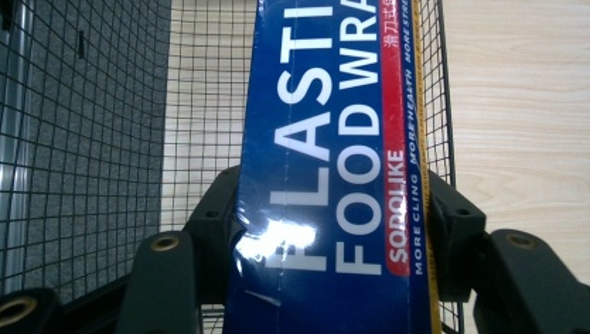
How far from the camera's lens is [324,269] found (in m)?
0.071

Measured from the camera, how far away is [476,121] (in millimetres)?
361

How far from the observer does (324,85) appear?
83mm

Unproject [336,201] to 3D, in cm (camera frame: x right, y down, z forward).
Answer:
(1.0, 0.8, 7.5)

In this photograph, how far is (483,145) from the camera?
35.8cm

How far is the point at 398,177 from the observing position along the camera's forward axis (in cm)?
7.5

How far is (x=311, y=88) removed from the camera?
8.4 cm

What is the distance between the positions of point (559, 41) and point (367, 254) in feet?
1.558

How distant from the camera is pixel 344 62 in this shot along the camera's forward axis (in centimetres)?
8.5

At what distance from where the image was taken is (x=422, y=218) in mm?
73

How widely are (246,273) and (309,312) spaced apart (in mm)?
17

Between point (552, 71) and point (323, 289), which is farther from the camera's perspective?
point (552, 71)

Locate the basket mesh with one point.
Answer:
(85, 139)

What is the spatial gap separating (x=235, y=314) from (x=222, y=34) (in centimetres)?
34.5

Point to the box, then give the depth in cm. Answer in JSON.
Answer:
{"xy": [327, 125], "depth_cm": 8.0}

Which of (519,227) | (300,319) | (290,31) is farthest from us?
(519,227)

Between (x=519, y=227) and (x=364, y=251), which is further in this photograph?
(x=519, y=227)

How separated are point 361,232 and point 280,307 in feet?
0.083

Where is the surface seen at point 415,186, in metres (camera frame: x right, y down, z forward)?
(0.029, 0.005, 0.074)
